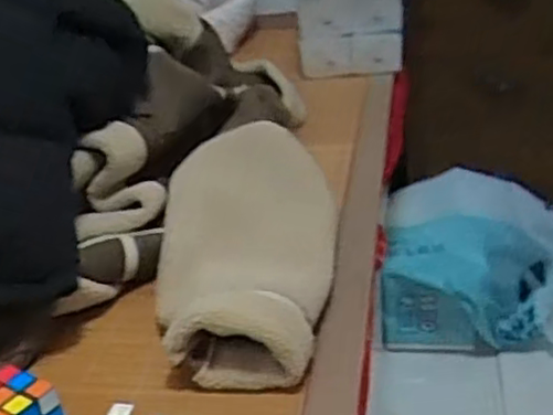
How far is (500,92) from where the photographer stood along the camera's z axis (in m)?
1.517

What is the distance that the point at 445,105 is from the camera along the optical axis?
1.518 metres

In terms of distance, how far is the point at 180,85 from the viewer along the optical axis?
1.085 m

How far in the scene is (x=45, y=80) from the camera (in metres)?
0.918

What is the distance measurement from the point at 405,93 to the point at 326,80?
15.0 cm

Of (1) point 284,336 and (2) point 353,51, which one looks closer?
(1) point 284,336

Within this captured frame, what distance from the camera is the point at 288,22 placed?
1.741m

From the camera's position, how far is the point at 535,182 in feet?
5.334

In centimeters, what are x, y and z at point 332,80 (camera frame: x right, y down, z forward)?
(10.4, -23.6, 141.9)

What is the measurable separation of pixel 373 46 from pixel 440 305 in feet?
1.569

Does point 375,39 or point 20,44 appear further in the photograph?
point 375,39

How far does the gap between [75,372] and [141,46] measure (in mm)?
486

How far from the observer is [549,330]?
54.79 inches

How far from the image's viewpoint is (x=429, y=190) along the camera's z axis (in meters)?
1.549

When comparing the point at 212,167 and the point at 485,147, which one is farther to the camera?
the point at 485,147

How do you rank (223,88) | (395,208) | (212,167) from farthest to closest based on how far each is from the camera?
(395,208) > (223,88) > (212,167)

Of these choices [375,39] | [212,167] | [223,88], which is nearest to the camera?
[212,167]

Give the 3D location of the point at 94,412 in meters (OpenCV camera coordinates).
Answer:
(-0.167, 0.188, 0.706)

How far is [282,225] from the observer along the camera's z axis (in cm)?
88.1

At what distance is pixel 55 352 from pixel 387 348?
2.644 ft

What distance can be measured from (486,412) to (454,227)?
385mm

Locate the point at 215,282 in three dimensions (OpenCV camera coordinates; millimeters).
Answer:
(-59, 72, 743)

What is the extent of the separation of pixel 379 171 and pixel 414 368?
0.383m
